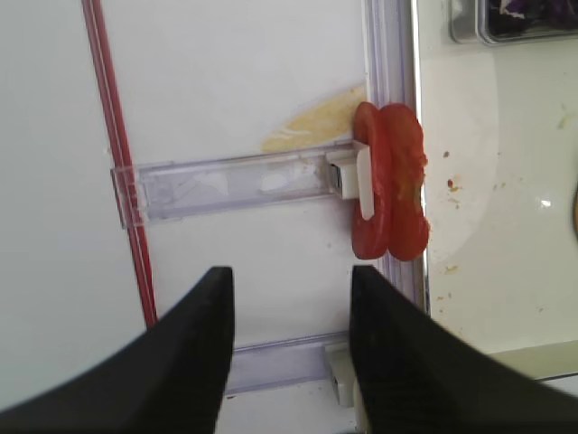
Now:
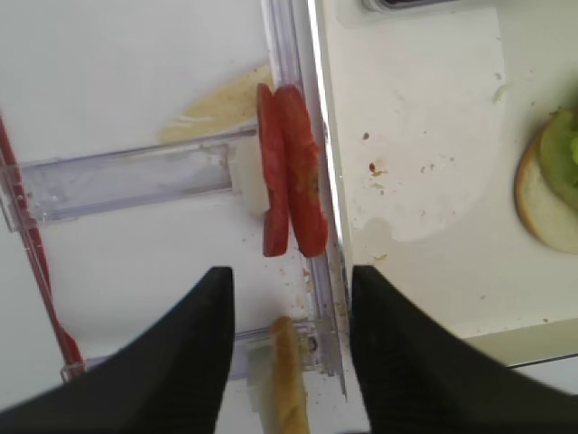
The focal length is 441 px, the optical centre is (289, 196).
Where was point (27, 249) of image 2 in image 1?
[132, 246]
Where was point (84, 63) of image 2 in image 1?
[205, 79]
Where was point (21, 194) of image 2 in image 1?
[134, 194]
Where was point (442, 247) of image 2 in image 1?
[507, 259]
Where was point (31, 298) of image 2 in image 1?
[128, 293]
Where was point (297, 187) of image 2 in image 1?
[401, 194]
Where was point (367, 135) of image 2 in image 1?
[447, 153]
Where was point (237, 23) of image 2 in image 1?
[342, 50]
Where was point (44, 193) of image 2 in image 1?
[155, 194]
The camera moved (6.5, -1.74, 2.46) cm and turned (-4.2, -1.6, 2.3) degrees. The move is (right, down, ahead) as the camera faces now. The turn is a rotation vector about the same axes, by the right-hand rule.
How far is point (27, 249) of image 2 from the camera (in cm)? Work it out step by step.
Match in image 1: (132, 246)
Lens distortion: small
Corrected for the turn = (132, 246) rotated by (4.2, 1.6, -2.3) degrees = (148, 219)
Parallax in x = 148 − 27 = 121 px
Pixels from centre = 148 − 289 = -141 px
Depth = (focal length × move right − pixels from centre × move ahead) ÷ parallax = (441 × 6.5 − (-141) × 2.46) ÷ 121 = (2866.5 − (-346.86)) ÷ 121 = 3213.36 ÷ 121 = 26.6 cm
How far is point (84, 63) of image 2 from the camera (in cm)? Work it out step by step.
Match in image 1: (205, 79)
Lens distortion: small
Corrected for the turn = (205, 79) rotated by (4.2, 1.6, -2.3) degrees = (211, 48)
Parallax in x = 211 − 84 = 127 px
Pixels from centre = 211 − 289 = -78 px
Depth = (focal length × move right − pixels from centre × move ahead) ÷ parallax = (441 × 6.5 − (-78) × 2.46) ÷ 127 = (2866.5 − (-191.88)) ÷ 127 = 3058.38 ÷ 127 = 24.1 cm
